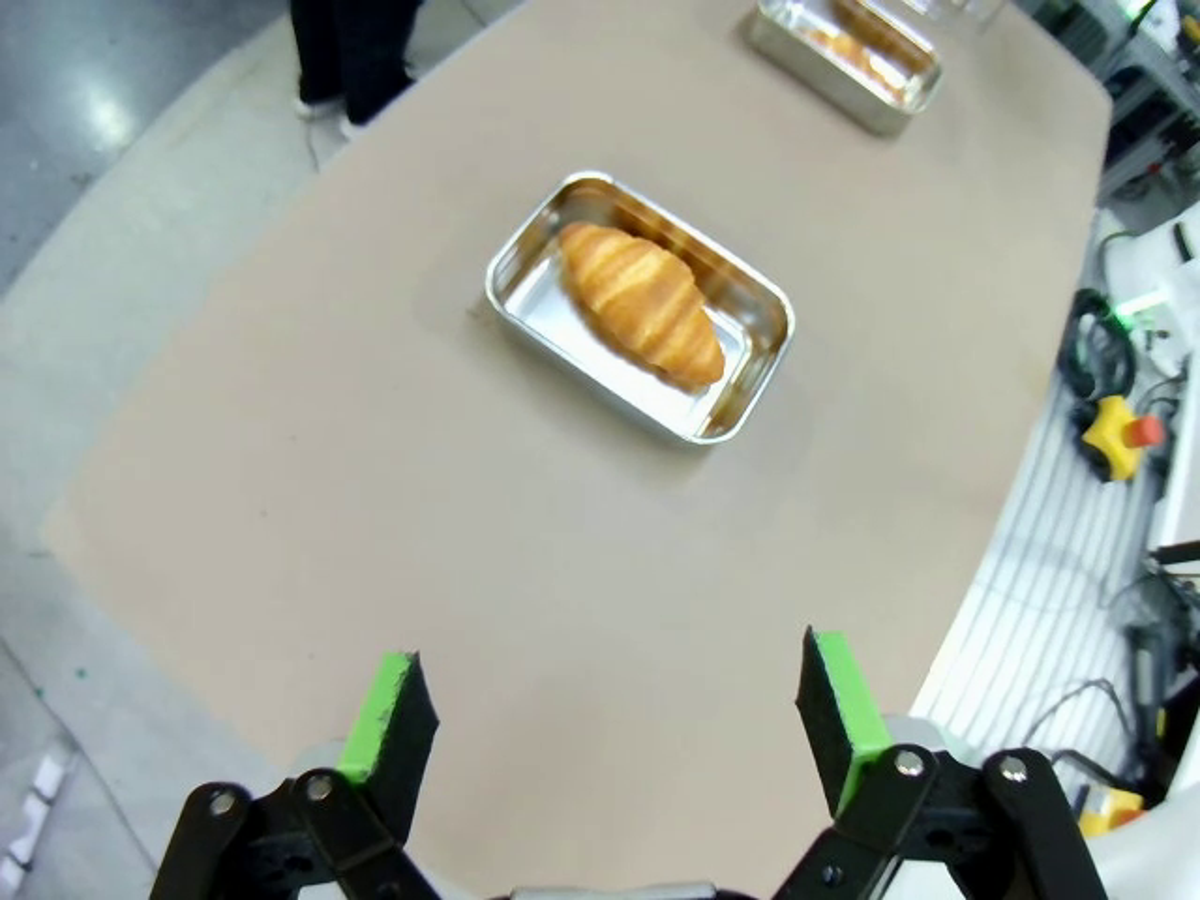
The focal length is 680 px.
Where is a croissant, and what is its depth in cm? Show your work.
Pixel: (640, 291)
Edges: (560, 235), (723, 359)
Size in the image = √((723 - 560)² + (359 - 235)²) = 205 px
Physical size ≈ 14.0 cm
Depth = focal length × physical size / size in the image = 680 × 14.0 / 205 = 46.4 cm
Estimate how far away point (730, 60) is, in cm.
54.9
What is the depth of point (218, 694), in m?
0.378
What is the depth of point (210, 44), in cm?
144.1
